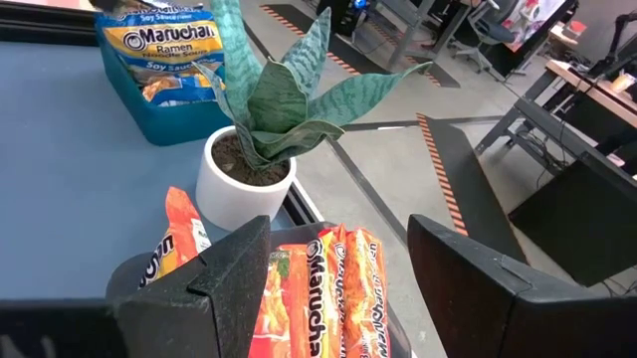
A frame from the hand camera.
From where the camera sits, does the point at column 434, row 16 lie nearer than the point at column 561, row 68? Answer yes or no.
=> No
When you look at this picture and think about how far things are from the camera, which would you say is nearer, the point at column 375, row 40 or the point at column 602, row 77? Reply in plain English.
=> That would be the point at column 602, row 77.
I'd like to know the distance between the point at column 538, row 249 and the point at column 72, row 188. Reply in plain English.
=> I'd say 2.4 meters.
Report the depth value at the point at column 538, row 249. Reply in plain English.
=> Around 2.0 meters.
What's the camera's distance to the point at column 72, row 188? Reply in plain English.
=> About 0.3 meters from the camera.
